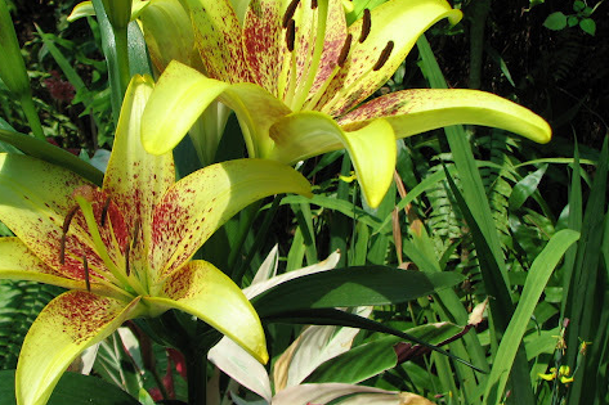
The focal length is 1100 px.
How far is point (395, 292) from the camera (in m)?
0.45
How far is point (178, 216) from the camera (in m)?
0.44
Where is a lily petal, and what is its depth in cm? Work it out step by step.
Location: (447, 112)
Opposite edges: (341, 117), (550, 127)
Span in pixels = sqrt((550 - 341)**2 + (127 - 117)**2) = 209 px
Real span ~ 7.6 cm
Depth = focal length * real span / span in pixels = 1100 * 7.6 / 209 = 40.0 cm
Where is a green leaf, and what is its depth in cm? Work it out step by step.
Location: (350, 289)
Opposite edges: (252, 300), (461, 277)
Span in pixels = sqrt((461 - 252)**2 + (300 - 277)**2) = 210 px
Real span ~ 8.7 cm
Depth = focal length * real span / span in pixels = 1100 * 8.7 / 210 = 45.6 cm
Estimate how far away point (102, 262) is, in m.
0.45
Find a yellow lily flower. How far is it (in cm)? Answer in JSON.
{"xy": [309, 68], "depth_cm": 47.1}
